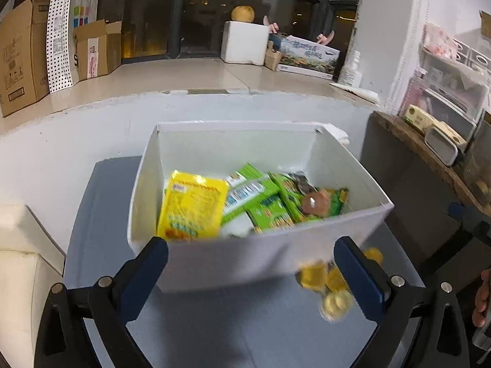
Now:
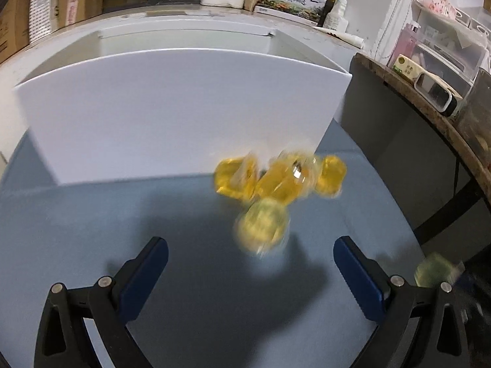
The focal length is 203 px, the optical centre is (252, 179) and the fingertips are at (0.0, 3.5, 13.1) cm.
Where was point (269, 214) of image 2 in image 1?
[341, 300]
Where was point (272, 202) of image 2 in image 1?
[341, 291]
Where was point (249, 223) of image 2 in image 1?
[327, 305]
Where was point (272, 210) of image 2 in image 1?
[342, 297]
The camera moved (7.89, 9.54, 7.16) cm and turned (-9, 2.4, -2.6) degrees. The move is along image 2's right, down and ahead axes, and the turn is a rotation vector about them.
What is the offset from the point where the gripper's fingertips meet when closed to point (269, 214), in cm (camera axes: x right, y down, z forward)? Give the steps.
In image 1: (341, 300)
Lens distortion: too large to triangulate
Depth by eye ≈ 15.0 cm
Right of the camera = (x − centre x) × depth ÷ focal length = (269 − 252) × 15.0 ÷ 203 = 1.3 cm
Down from the camera = (y − centre y) × depth ÷ focal length = (214 − 179) × 15.0 ÷ 203 = 2.6 cm
Offset = (right, down, depth) − fingertips = (1.3, 2.6, 15.0) − (0.0, 3.5, 13.1) = (1.3, -0.9, 1.9) cm
Is that point where the fingertips would close? no
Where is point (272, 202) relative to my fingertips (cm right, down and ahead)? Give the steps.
In image 1: (341, 291)
Lens distortion: too large to triangulate
Depth by eye ≈ 15.5 cm
Right of the camera = (x − centre x) × depth ÷ focal length = (272 − 252) × 15.5 ÷ 203 = 1.5 cm
Down from the camera = (y − centre y) × depth ÷ focal length = (202 − 179) × 15.5 ÷ 203 = 1.8 cm
Offset = (right, down, depth) − fingertips = (1.5, 1.8, 15.5) − (0.0, 3.5, 13.1) = (1.5, -1.7, 2.4) cm
Is that point where the fingertips would close? no
